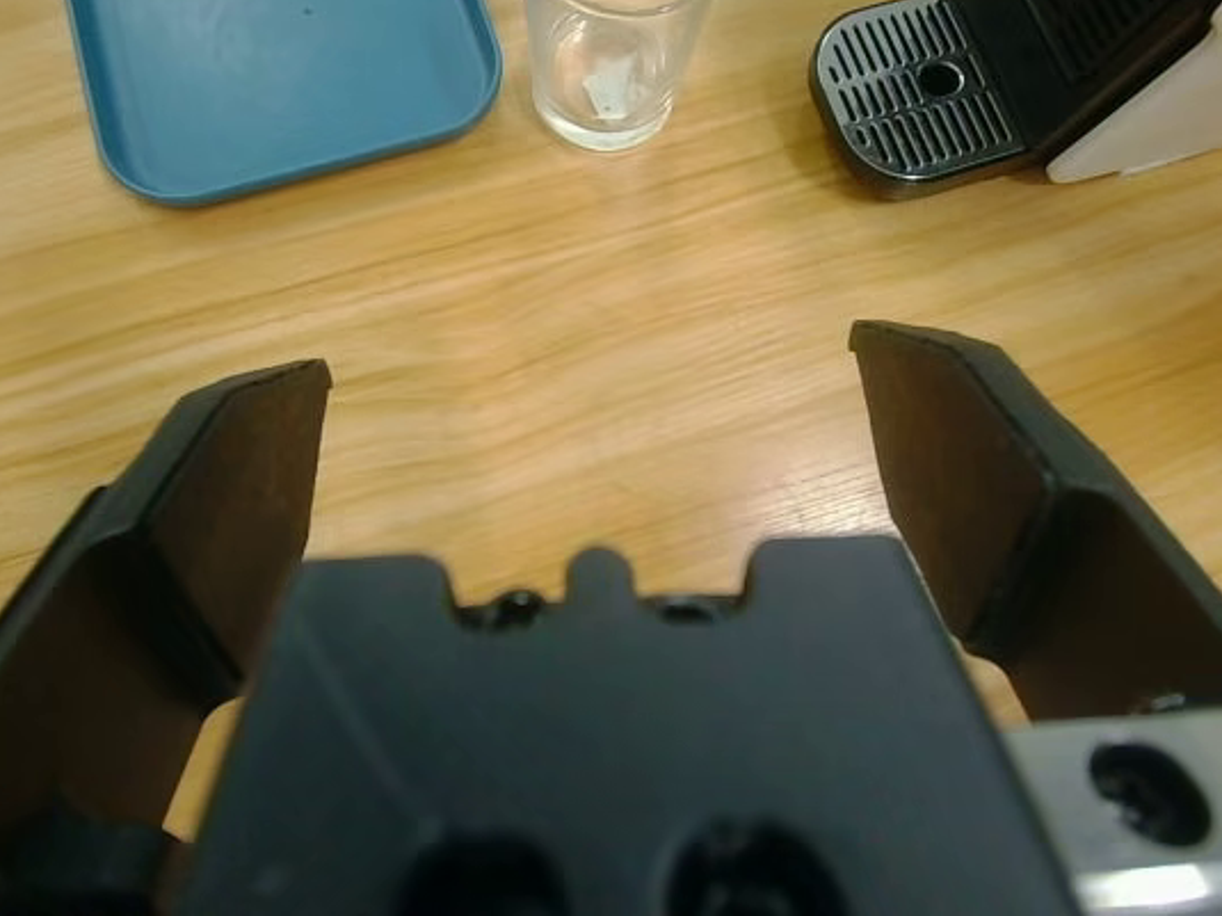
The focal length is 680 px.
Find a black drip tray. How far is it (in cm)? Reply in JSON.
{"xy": [907, 94], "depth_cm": 28.7}
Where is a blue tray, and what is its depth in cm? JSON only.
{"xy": [282, 23], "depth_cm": 30.0}
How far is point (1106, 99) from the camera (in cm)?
25.3
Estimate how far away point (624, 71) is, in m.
0.249
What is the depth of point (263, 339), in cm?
27.5
